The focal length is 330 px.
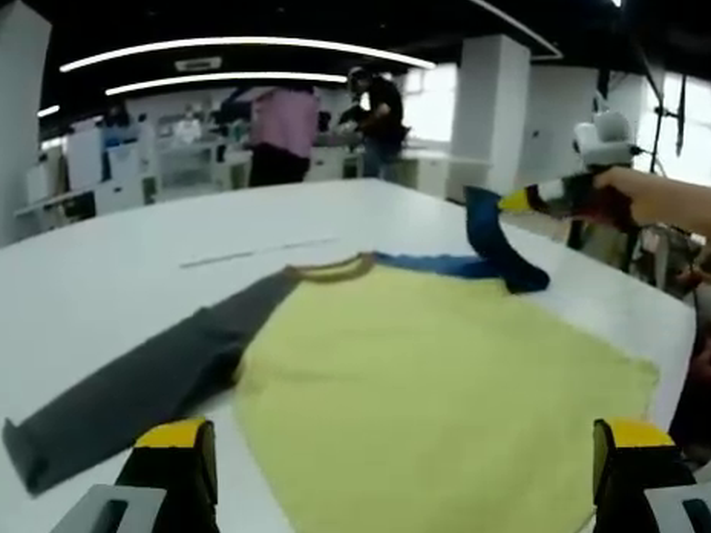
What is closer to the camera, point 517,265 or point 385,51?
point 517,265

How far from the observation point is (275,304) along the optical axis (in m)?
0.366

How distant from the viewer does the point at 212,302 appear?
0.375m

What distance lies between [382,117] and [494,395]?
243.8cm

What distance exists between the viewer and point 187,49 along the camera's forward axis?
171.99 inches

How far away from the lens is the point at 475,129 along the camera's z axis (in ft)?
13.444

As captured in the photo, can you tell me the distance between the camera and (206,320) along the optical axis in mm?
332

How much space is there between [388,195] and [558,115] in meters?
4.553

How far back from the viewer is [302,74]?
5561 millimetres

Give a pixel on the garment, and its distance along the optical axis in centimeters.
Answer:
[435,417], 22.0 centimeters

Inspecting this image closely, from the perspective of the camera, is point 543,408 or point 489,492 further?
point 543,408

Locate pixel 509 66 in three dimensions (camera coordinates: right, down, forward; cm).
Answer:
(201.7, -286.1, 355.1)

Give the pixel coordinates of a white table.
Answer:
[83, 294]

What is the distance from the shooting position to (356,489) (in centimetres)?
16.7

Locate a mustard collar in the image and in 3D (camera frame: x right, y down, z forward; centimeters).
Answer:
[333, 268], at (-3.1, 0.3, 46.1)

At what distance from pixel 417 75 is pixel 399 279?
19.768 ft

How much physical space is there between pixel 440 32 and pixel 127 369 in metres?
5.573

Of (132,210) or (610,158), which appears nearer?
(610,158)

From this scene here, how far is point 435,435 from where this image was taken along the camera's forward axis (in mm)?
204

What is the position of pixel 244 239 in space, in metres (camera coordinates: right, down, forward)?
(-0.208, -0.051, 0.583)
